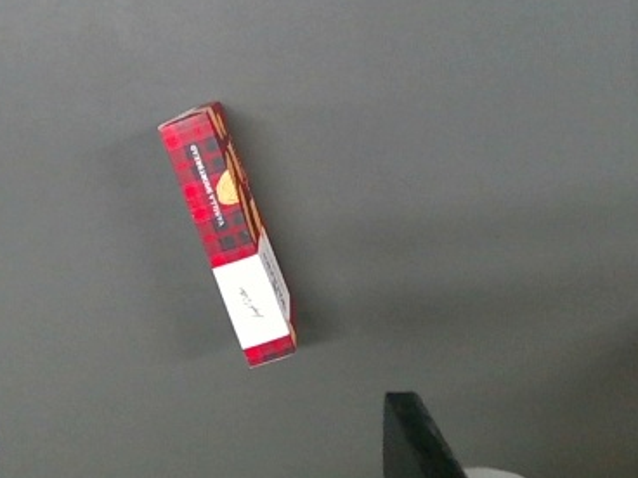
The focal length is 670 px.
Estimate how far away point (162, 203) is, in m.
0.641
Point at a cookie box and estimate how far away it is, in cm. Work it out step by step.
Position in the image: (227, 234)
Edge pixels: (187, 113), (280, 358)
Size in the image = √((280 - 187)² + (358 - 113)²) = 262 px
Actual size ≈ 21.4 cm
Depth = focal length · actual size / size in the image = 670 · 21.4 / 262 = 54.7 cm
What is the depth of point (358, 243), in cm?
63.6
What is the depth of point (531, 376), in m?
0.648
